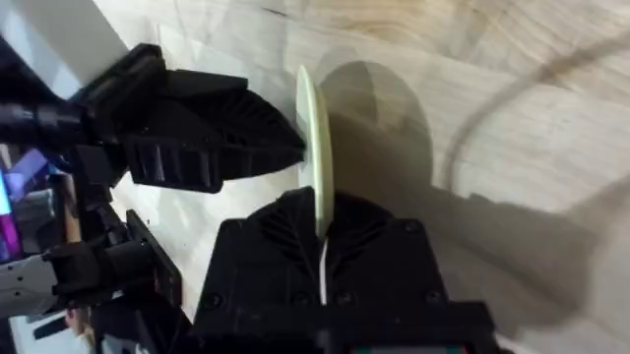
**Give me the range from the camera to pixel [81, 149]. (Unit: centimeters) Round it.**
I'd say 19 cm.

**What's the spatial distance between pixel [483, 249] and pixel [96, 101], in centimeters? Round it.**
Just about 21 cm.

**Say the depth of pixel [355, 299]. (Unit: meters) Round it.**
Approximately 0.11 m.

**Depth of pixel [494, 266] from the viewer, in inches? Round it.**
It's 7 in away.

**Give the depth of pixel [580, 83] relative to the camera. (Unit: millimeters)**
It's about 140 mm away.

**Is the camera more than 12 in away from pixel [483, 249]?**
No.

